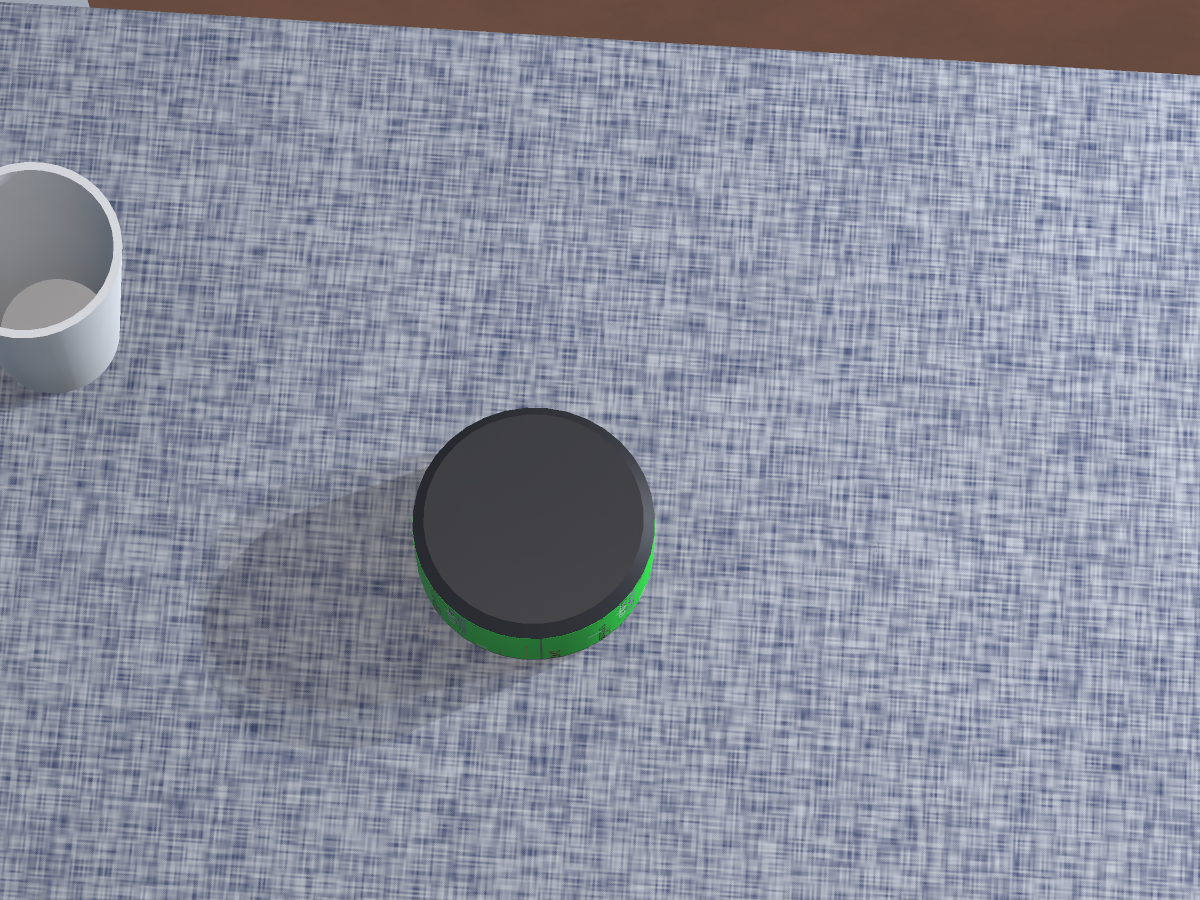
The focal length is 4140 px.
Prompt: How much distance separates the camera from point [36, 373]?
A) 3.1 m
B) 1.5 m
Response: B

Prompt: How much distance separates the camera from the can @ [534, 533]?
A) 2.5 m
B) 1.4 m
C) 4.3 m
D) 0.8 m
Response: B

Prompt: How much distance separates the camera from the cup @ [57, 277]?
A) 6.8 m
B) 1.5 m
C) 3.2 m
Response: B

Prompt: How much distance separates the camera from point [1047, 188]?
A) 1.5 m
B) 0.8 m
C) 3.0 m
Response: A

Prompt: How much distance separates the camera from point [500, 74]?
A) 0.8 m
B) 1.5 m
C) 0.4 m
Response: B

